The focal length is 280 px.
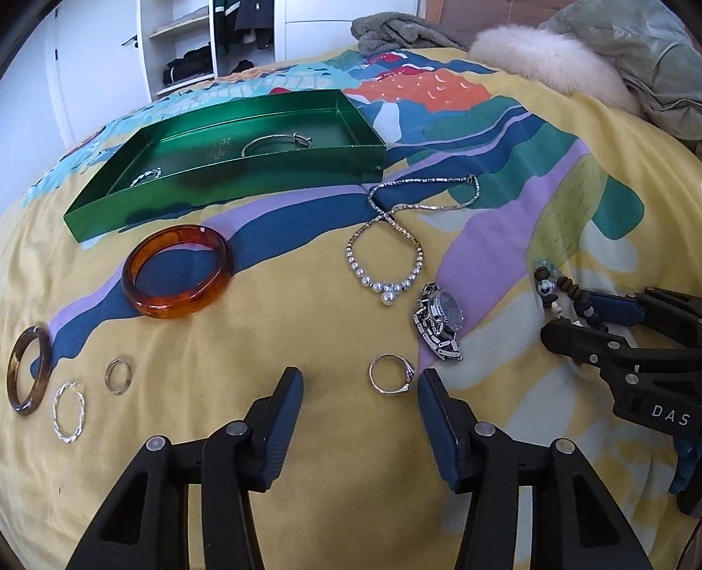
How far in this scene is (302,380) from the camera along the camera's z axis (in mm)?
115

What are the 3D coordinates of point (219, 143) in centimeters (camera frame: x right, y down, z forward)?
(-15.3, -16.6, 27.6)

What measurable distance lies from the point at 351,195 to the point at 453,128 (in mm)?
171

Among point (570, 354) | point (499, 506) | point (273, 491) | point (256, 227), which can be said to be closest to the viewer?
point (499, 506)

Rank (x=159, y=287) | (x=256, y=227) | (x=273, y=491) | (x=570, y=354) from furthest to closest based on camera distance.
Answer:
(x=256, y=227) > (x=159, y=287) > (x=570, y=354) > (x=273, y=491)

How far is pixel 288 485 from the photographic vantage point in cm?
8.9

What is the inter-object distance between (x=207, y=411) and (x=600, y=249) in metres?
0.261

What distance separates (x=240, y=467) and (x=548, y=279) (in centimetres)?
18.9

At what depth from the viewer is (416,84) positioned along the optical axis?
1.192 feet

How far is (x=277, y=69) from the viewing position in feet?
2.216

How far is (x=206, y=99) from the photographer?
433mm

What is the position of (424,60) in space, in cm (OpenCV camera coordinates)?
(15.1, -48.8, 45.4)

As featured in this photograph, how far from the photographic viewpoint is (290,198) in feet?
0.657

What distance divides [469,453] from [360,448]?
0.048m

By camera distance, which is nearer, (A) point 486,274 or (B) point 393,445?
(B) point 393,445

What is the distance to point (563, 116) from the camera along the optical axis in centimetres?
20.4

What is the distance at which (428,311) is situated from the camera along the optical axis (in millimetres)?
138

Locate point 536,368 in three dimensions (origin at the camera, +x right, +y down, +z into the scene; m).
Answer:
(0.092, 0.040, 0.115)

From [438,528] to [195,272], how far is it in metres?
0.183

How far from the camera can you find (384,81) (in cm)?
42.9

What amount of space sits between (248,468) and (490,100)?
0.411 m

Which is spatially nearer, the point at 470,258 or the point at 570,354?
the point at 570,354

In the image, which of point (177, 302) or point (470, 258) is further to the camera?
point (470, 258)
